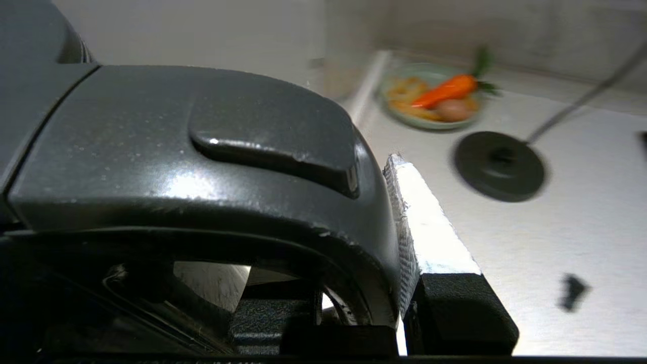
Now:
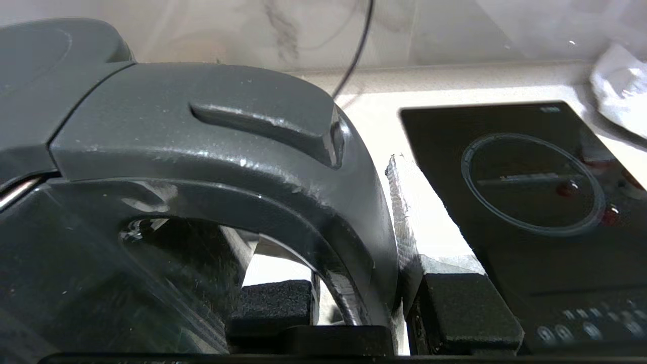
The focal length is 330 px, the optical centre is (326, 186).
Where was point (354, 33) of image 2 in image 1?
[632, 41]
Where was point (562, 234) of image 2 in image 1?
out of view
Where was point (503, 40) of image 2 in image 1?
out of view
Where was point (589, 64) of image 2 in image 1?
out of view
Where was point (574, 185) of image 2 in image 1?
out of view
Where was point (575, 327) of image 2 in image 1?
out of view
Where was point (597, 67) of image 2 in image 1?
out of view
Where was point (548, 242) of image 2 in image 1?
out of view
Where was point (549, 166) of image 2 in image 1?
out of view
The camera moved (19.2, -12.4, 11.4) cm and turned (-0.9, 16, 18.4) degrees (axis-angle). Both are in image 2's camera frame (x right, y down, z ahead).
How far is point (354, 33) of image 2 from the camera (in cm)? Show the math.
Same point in image 1: (632, 41)
Lens distortion: small
With the camera's turn undone = (632, 41) rotated by (0.9, -16, -18.4) degrees = (447, -3)
Disparity in x = 447 − 354 = 93 px
Pixels from centre = 447 − 326 = 121 px
Depth = (focal length × move right − pixels from centre × move ahead) ÷ disparity = (330 × 19.2 − 121 × 11.4) ÷ 93 = (6336 − 1379.4) ÷ 93 = 4956.6 ÷ 93 = 53.3 cm
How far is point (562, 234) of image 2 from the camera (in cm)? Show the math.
Same point in image 1: out of view, so can't triangulate
Estimated depth ≈ 43.0 cm
